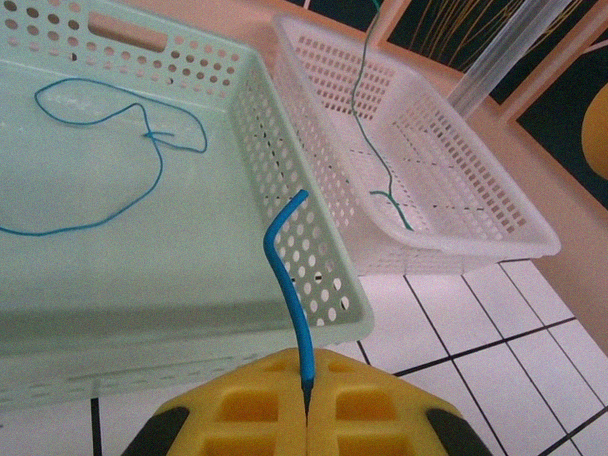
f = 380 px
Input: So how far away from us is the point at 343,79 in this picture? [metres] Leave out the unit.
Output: 0.530
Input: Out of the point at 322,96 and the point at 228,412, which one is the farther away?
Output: point at 322,96
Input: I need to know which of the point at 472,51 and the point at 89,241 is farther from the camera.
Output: point at 472,51
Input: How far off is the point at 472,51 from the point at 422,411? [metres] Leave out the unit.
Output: 0.738
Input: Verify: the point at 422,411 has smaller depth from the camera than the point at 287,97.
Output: yes
